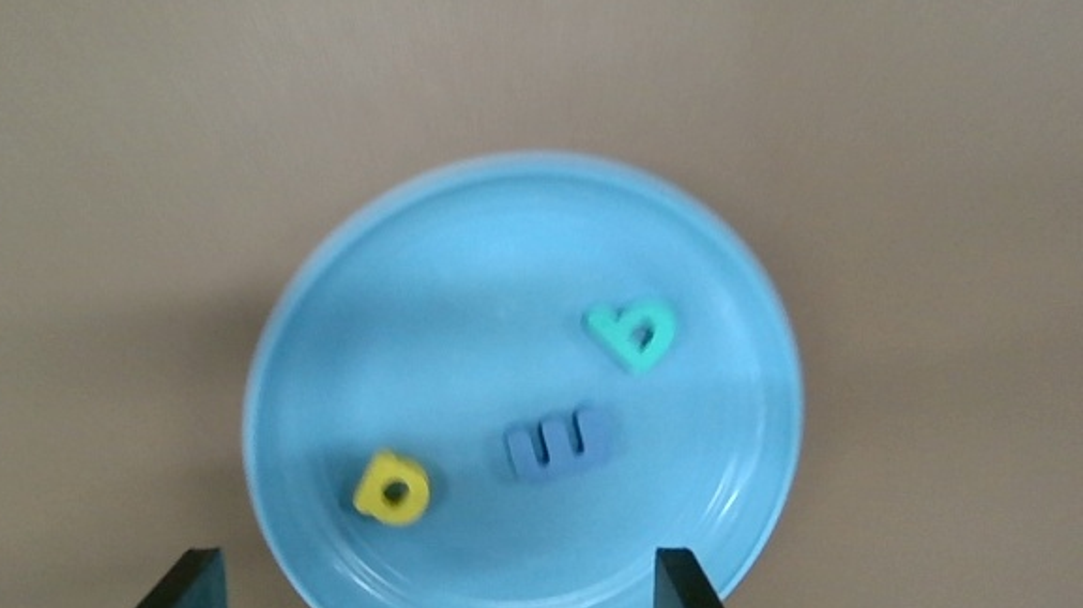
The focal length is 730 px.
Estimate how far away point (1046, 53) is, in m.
0.282
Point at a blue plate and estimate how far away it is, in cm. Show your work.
Position in the image: (434, 333)
Edge pixels: (298, 590), (745, 248)
Size in pixels = √((745 − 298)² + (590 − 248)²) = 563 px
Actual size ≈ 19.7 cm
Depth = focal length × actual size ÷ size in pixels = 730 × 19.7 ÷ 563 = 25.5 cm
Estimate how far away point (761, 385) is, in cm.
26.8
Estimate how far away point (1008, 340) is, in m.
0.301
